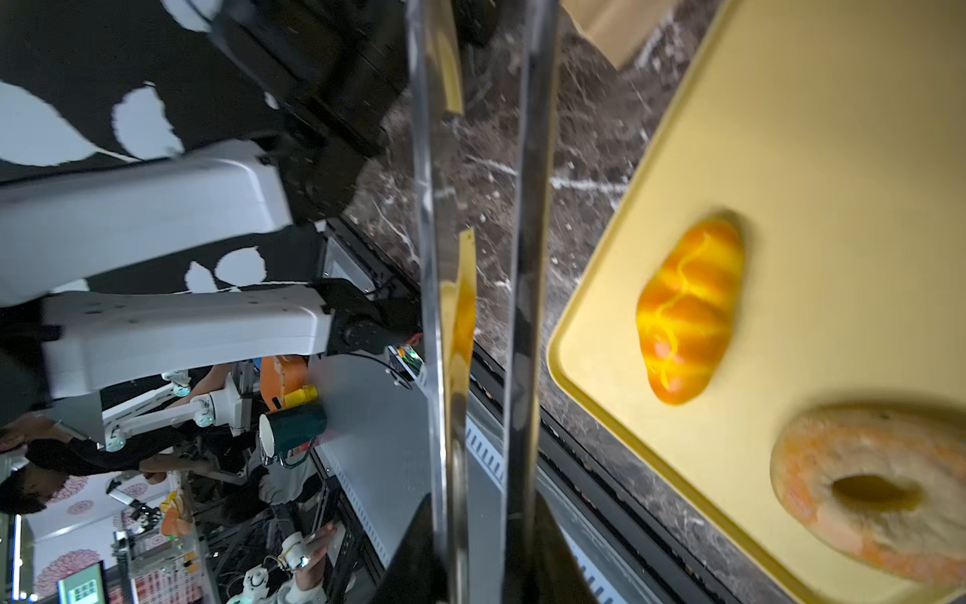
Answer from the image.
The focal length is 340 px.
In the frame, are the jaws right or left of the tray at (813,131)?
left
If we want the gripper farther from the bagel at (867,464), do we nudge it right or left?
left
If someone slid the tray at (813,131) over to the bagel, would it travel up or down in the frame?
down
